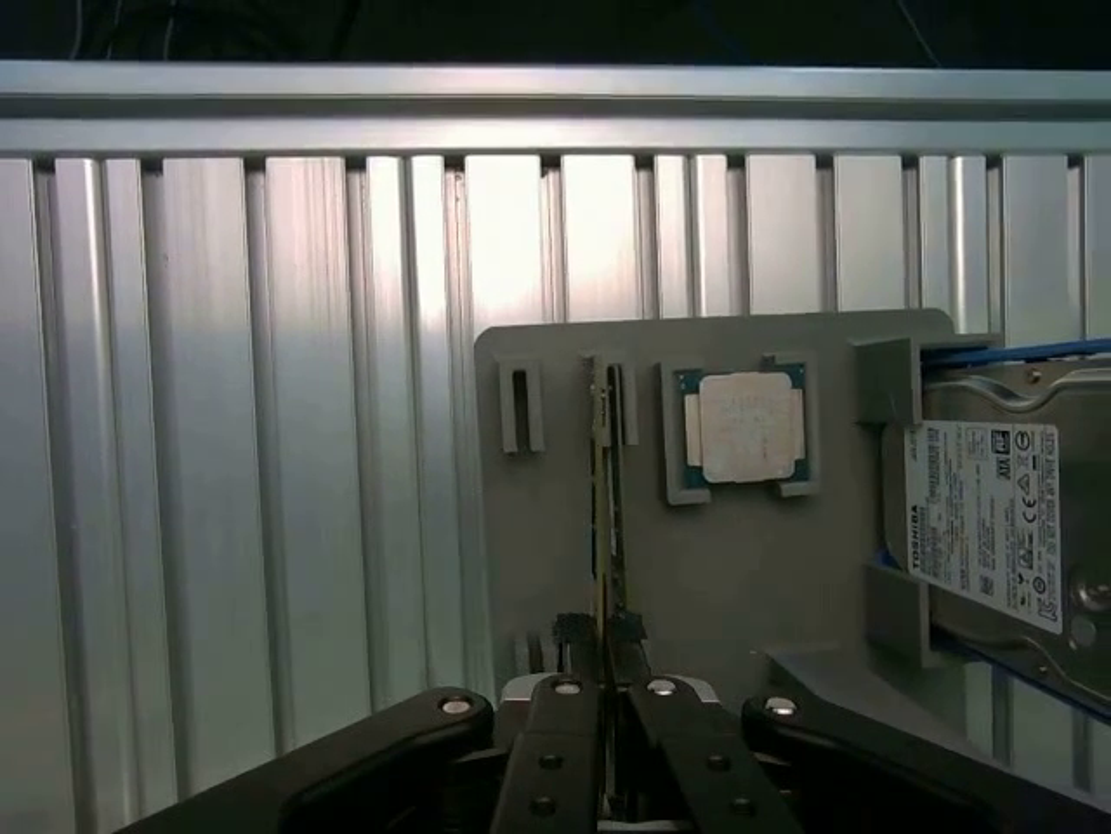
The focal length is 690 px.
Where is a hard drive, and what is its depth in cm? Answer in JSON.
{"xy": [990, 522], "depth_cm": 22.3}
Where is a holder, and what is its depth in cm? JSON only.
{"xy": [729, 591], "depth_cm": 28.6}
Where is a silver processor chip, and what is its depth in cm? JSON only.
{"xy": [747, 426], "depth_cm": 27.2}
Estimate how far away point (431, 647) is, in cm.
28.3
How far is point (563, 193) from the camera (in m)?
0.285
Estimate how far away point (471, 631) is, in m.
0.284
